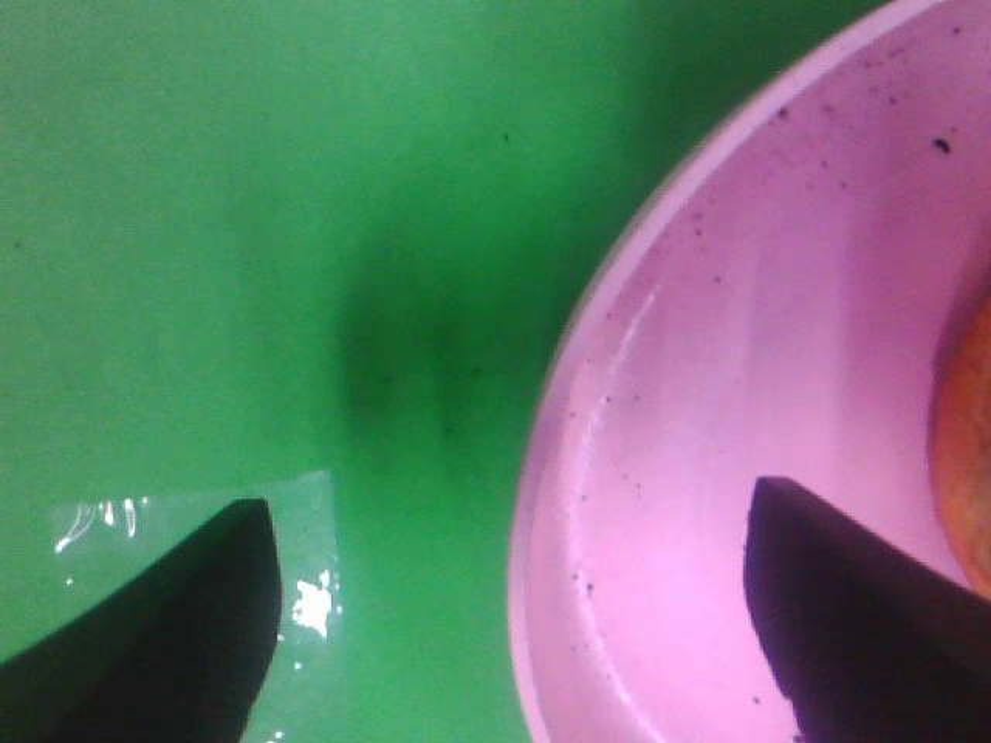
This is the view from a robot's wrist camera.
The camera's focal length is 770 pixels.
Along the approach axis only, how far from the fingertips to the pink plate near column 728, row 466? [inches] 1.1 inches
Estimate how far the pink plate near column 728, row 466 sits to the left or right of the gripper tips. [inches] right: 1.8 inches
